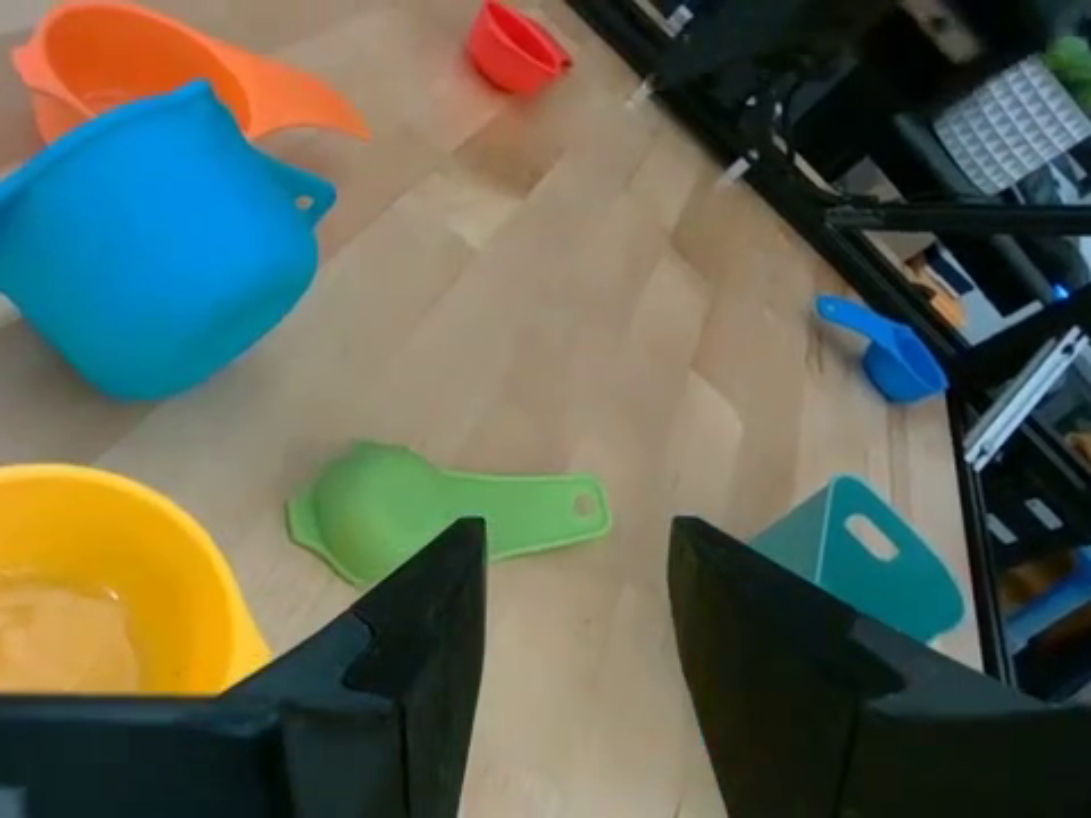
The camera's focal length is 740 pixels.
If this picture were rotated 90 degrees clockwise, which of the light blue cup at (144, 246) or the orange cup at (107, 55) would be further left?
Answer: the light blue cup
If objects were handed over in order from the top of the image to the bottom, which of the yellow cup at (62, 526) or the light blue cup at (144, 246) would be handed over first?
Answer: the light blue cup
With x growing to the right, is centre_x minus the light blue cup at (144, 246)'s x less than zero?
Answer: no
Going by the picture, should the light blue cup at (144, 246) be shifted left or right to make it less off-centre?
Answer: right
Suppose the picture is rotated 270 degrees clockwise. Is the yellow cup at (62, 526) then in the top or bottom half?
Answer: bottom
